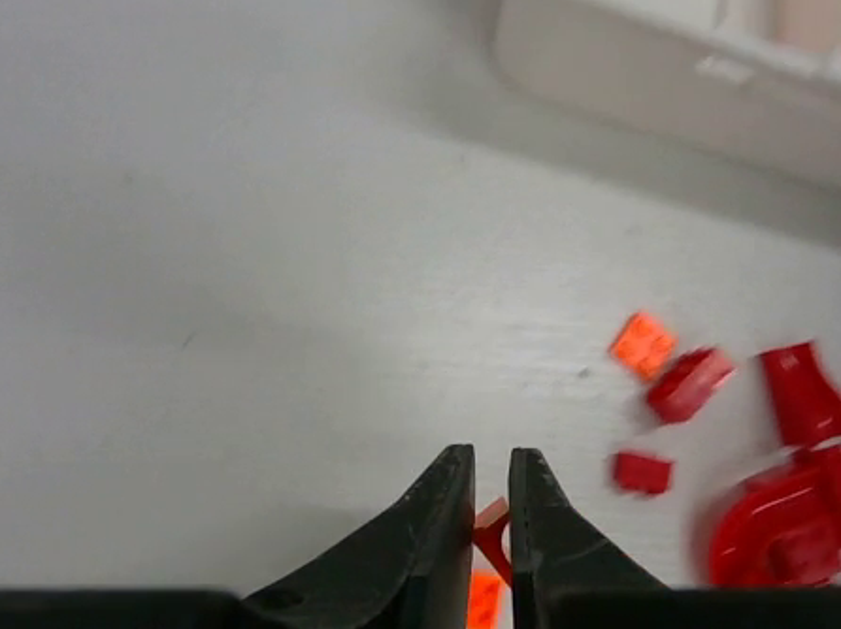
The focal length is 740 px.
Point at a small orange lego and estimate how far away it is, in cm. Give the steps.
Position in the image: (643, 345)
Edge pixels: (624, 329), (665, 362)
Size in the image = √((665 − 624)² + (362 − 329)²) = 53 px
Actual size ≈ 1.6 cm
Depth = focal length × actual size ÷ size in the image = 740 × 1.6 ÷ 53 = 22.3 cm
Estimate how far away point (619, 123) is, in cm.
23.4
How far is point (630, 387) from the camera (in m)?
0.227
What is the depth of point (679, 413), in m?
0.216
